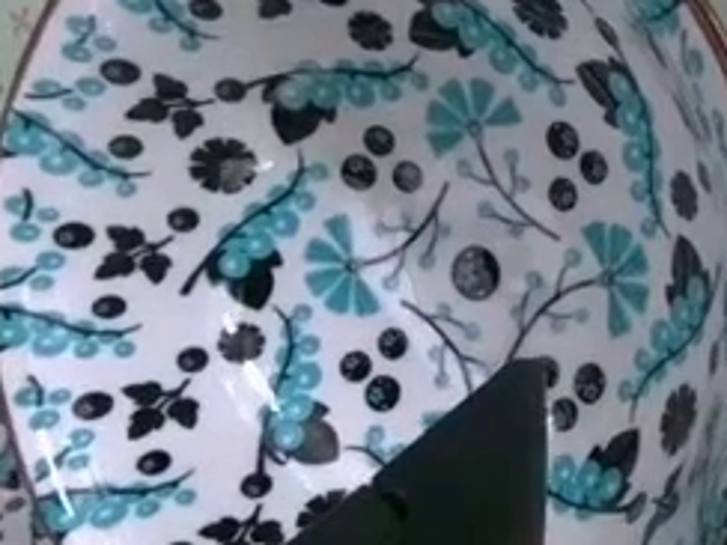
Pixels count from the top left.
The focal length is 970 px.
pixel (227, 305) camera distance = 18 centimeters.
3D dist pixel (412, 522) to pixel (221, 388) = 11 centimeters.
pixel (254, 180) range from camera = 17 centimeters.
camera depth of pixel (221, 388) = 17 centimeters.
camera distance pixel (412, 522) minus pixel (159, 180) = -10 centimeters.
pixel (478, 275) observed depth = 17 centimeters.
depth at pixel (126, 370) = 17 centimeters.
